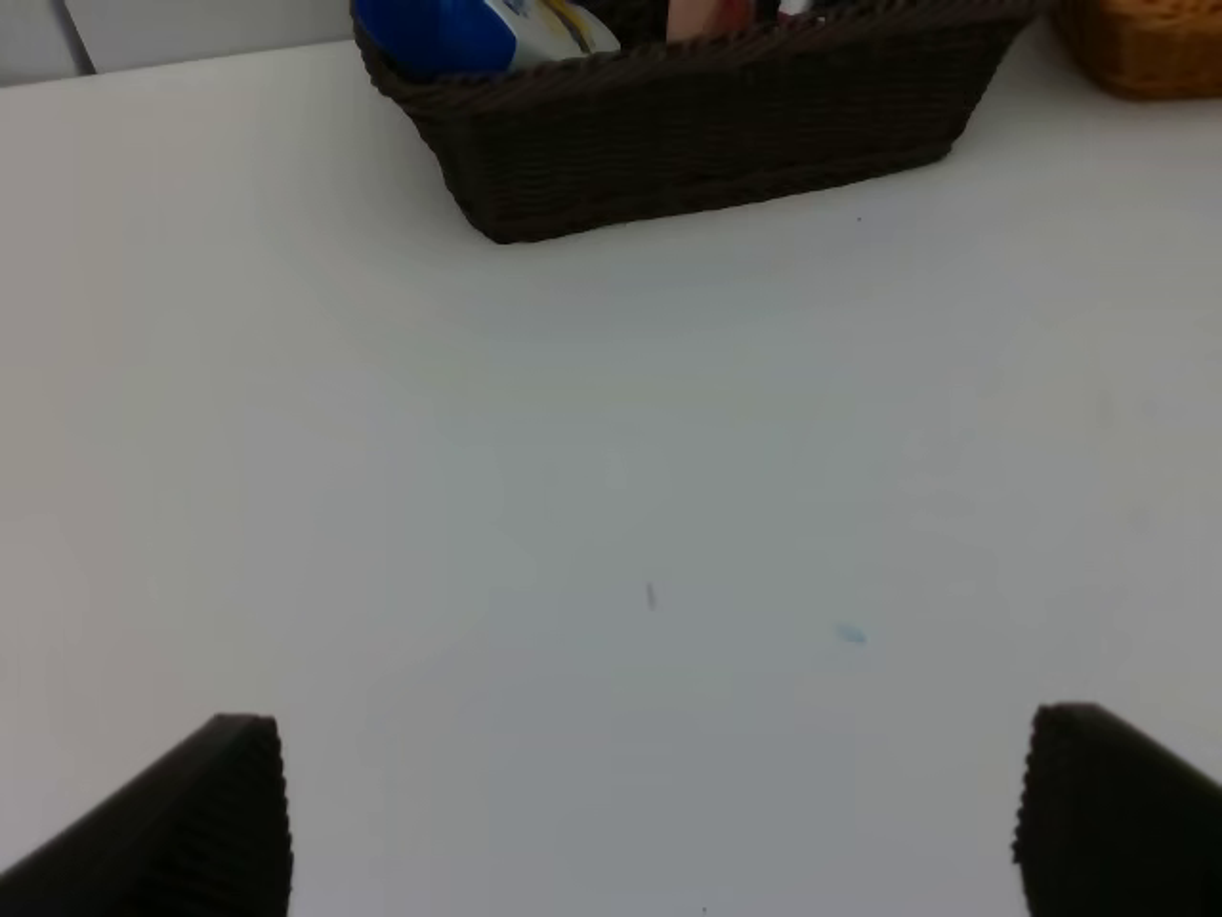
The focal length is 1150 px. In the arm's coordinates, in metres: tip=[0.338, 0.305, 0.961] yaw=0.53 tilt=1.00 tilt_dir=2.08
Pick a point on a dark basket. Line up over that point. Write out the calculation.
Dark basket: pixel (707, 115)
Spot straight below the gripper: below the picture
Gap right in the picture ~ 0.040 m
Gap up in the picture ~ 0.350 m
Picture right, in the arm's axes = (cos(yaw), sin(yaw)) = (cos(0.53), sin(0.53)) = (0.863, 0.506)
Picture up, in the arm's axes = (-sin(yaw), cos(yaw)) = (-0.506, 0.863)
Move = gap right * picture right + gap up * picture up = 0.040 * (0.863, 0.506) + 0.350 * (-0.506, 0.863) = (-0.143, 0.322) m
New position = tip + move = (0.338, 0.305) + (-0.143, 0.322) = (0.195, 0.627) m
Distance to move = sqrt((-0.143)**2 + 0.322**2) = 0.352 m
Lined up already (within 0.02 m)? 0.352 >= 0.02, so no
